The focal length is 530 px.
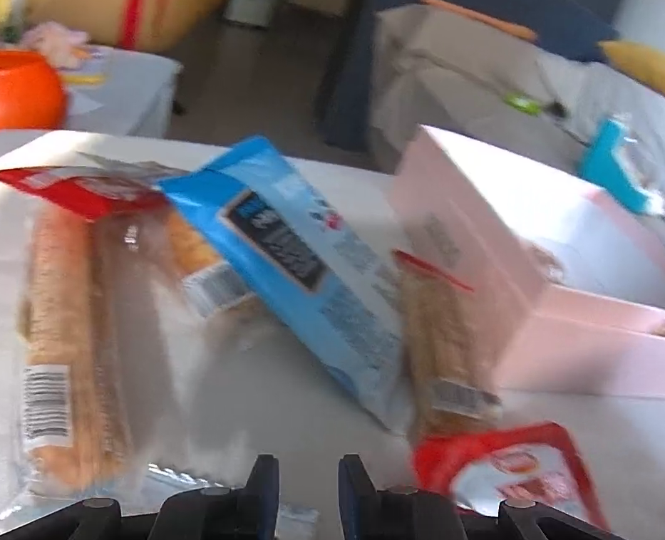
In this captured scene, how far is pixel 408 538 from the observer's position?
3.42 inches

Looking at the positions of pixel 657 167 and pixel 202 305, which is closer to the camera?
pixel 202 305

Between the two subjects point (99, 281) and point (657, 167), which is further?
point (657, 167)

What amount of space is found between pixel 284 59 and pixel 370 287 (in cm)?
313.6

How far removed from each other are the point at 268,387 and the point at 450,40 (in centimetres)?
167.2

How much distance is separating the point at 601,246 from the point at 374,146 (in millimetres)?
1475

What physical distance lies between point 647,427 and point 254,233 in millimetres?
265

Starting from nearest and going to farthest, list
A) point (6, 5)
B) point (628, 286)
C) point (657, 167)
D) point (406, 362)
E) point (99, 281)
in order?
point (99, 281), point (406, 362), point (628, 286), point (6, 5), point (657, 167)

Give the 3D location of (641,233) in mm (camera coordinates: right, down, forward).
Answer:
(263, -39, 401)

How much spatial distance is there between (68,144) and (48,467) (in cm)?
28.9

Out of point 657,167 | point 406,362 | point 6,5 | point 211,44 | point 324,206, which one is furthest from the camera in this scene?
point 211,44

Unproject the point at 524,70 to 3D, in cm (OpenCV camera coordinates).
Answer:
(66.0, -70.3, 166.9)

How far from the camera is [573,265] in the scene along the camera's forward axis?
0.445 m

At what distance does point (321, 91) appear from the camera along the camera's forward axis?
2247mm

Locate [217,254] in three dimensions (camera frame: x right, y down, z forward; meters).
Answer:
(-0.051, -0.007, 0.237)

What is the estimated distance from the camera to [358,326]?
9.09 inches

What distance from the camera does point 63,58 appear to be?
80.2 cm

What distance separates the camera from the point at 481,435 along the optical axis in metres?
0.206

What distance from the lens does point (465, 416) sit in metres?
0.212

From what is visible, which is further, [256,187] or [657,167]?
[657,167]

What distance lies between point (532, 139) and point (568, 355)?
1092 millimetres

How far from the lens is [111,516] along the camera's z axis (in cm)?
8.1

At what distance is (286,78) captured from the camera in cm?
273.0
